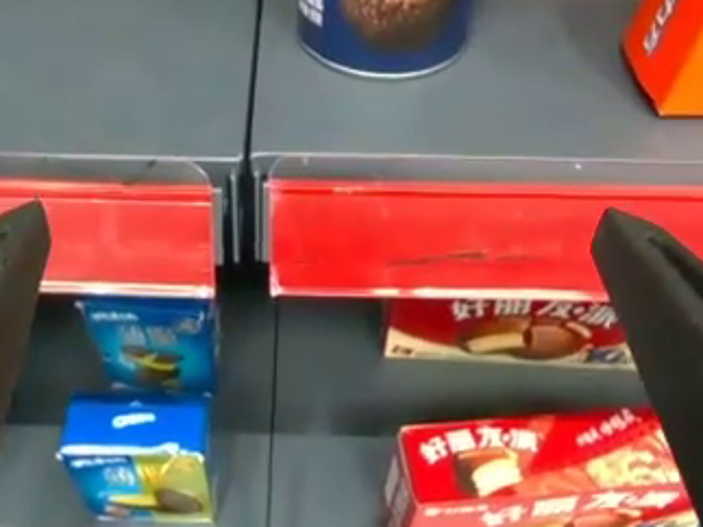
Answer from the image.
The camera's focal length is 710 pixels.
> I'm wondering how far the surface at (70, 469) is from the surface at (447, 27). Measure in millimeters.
378mm
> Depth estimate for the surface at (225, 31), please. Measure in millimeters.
284mm
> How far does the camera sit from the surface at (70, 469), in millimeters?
465mm
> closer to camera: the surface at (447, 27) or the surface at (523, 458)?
the surface at (447, 27)
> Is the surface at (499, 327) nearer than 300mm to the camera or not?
nope
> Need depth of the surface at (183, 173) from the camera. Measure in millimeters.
236mm
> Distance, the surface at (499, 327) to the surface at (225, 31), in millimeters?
405mm
